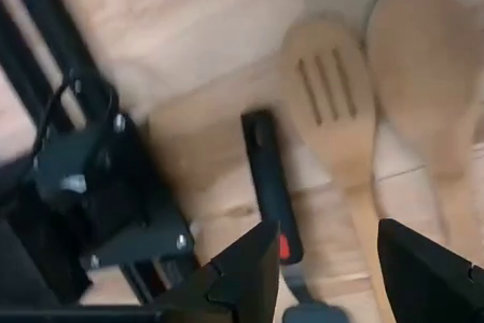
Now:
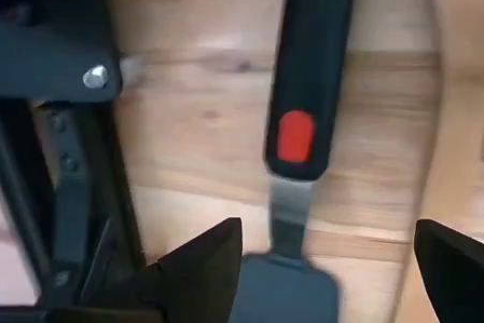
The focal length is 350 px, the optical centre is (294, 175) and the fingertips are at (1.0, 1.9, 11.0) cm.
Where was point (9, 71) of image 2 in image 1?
[141, 249]
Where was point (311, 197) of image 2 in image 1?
[303, 269]
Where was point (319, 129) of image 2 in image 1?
[286, 239]
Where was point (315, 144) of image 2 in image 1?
[290, 246]
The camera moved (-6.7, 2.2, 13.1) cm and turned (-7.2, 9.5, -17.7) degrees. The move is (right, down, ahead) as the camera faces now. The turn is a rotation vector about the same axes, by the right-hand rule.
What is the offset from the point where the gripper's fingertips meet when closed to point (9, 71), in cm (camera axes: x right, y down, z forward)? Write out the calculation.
In image 1: (141, 249)
Lens distortion: small
Corrected for the turn = (141, 249) rotated by (7.2, -9.5, 17.7) degrees = (58, 146)
Parallax in y = 146 − 71 = 75 px
Pixels from centre = 146 − 175 = -29 px
Depth = (focal length × move down − pixels from centre × move ahead) ÷ parallax = (350 × 2.2 − (-29) × 13.1) ÷ 75 = (770 − (-379.9)) ÷ 75 = 1149.9 ÷ 75 = 15.3 cm
Right of the camera ≈ -12.7 cm
Down from the camera ≈ -4.6 cm
From the fingertips = (right, down, depth) − fingertips = (-12.7, -4.6, 15.3) − (1.0, 1.9, 11.0) = (-13.7, -6.5, 4.3) cm
If I closed now, would that point be between the fingertips? no
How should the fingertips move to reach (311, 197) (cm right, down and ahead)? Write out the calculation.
In image 1: (303, 269)
Lens distortion: small
Corrected for the turn = (303, 269) rotated by (7.2, -9.5, 17.7) degrees = (224, 214)
Parallax in x = 224 − 311 = -87 px
Pixels from centre = 224 − 294 = -70 px
Depth = (focal length × move right − pixels from centre × move ahead) ÷ parallax = (350 × (-6.7) − (-70) × 13.1) ÷ (-87) = (-2345 − (-917)) ÷ (-87) = -1428 ÷ (-87) = 16.4 cm
Right of the camera = (x − centre x) × depth ÷ focal length = (311 − 294) × 16.4 ÷ 350 = 0.8 cm
Down from the camera = (y − centre y) × depth ÷ focal length = (197 − 175) × 16.4 ÷ 350 = 1.0 cm
From the fingertips = (right, down, depth) − fingertips = (0.8, 1.0, 16.4) − (1.0, 1.9, 11.0) = (-0.2, -0.9, 5.4) cm
If I closed now, would that point be between the fingertips? no
